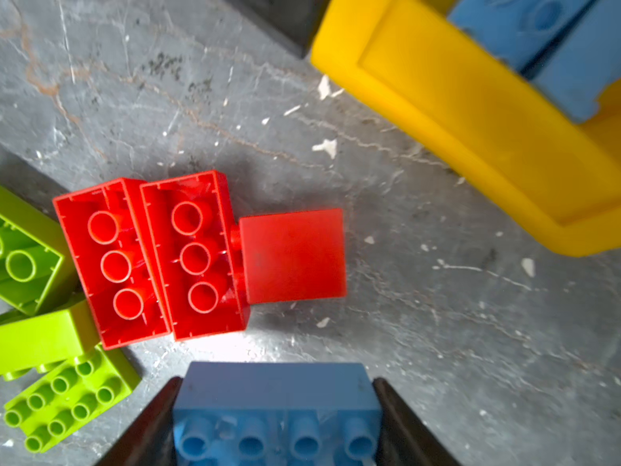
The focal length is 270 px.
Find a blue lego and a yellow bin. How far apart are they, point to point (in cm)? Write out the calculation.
Blue lego: pixel (263, 418), depth ≈ 7.7 cm
Yellow bin: pixel (583, 182), depth ≈ 8.3 cm
Gap across the image ≈ 12.0 cm
Depth gap = 8.3 - 7.7 = 0.6 cm
Total distance = sqrt(gap across the image^2 + depth gap^2) = sqrt(12.0^2 + 0.6^2) = 12.0 cm
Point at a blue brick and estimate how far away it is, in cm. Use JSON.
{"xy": [591, 60], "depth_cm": 8.4}
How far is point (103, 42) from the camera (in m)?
0.121
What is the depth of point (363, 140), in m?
0.123
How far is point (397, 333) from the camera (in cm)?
13.5
